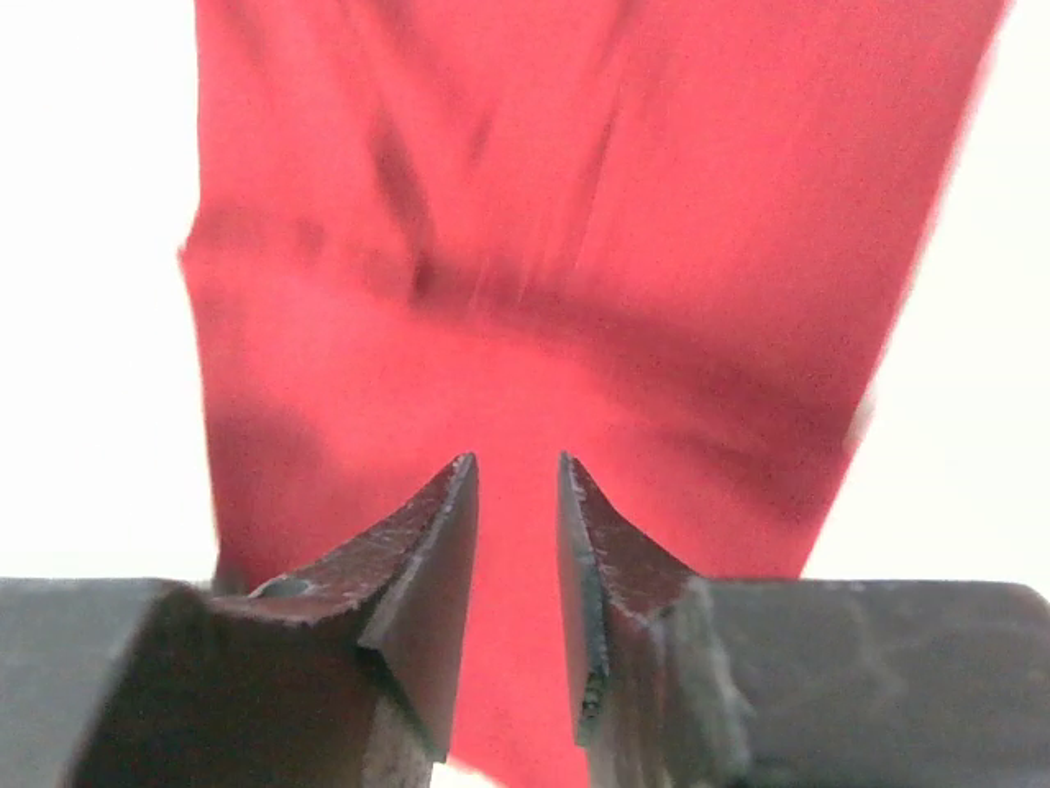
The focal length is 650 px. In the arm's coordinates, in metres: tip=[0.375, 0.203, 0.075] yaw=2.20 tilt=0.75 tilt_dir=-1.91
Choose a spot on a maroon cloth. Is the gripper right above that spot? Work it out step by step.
Maroon cloth: pixel (515, 230)
Going straight down, the gripper lands at: (605, 408)
Error right in the image ~ -0.030 m
Error up in the image ~ 0.053 m
Image right, in the arm's axes = (cos(yaw), sin(yaw)) = (cos(2.20), sin(2.20)) = (-0.589, 0.808)
Image up, in the arm's axes = (-sin(yaw), cos(yaw)) = (-0.808, -0.589)
Move = error right * image right + error up * image up = -0.030 * (-0.589, 0.808) + 0.053 * (-0.808, -0.589) = (-0.025, -0.055) m
New position = tip + move = (0.375, 0.203) + (-0.025, -0.055) = (0.350, 0.148) m
Length of the move = sqrt((-0.025)**2 + (-0.055)**2) = 0.060 m
Lined up (within 0.02 m)? 0.060 >= 0.02, so no
